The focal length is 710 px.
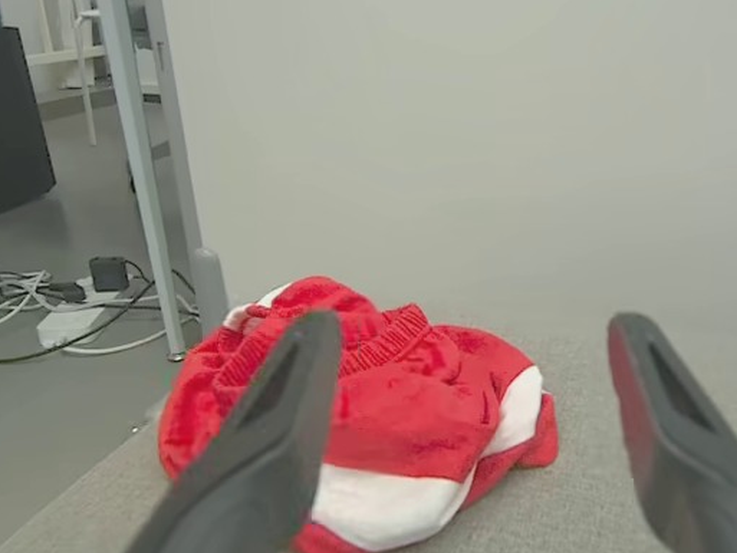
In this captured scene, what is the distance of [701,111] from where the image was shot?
643mm

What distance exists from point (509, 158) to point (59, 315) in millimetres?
1005

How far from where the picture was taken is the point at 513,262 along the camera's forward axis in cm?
80.4

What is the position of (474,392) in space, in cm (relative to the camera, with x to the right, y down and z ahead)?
(5.0, 5.4, 32.3)

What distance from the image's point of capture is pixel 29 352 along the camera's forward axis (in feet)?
4.507

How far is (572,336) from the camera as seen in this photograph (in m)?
0.452

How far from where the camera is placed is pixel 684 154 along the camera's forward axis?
66.5 cm

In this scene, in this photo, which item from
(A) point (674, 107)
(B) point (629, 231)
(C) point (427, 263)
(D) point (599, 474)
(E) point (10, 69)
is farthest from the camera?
(E) point (10, 69)

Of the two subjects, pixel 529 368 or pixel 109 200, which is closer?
pixel 529 368

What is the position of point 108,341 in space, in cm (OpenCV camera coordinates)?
(-46.1, 11.9, 138.6)

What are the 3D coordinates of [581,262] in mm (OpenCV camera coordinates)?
(238, -16, 762)

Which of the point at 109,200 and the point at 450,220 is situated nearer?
the point at 450,220

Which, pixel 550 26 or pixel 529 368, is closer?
pixel 529 368

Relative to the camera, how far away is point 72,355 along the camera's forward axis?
1.352 metres

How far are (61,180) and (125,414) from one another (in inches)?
57.60

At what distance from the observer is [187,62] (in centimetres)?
91.7

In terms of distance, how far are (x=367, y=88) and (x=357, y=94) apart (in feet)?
0.051

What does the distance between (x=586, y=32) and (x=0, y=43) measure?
183.1cm

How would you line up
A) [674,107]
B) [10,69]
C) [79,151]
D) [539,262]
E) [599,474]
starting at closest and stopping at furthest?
1. [599,474]
2. [674,107]
3. [539,262]
4. [10,69]
5. [79,151]

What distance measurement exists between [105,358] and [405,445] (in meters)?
1.143

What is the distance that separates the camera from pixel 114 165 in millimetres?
2523

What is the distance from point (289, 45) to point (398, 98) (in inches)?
5.67

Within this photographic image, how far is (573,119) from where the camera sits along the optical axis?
2.325ft
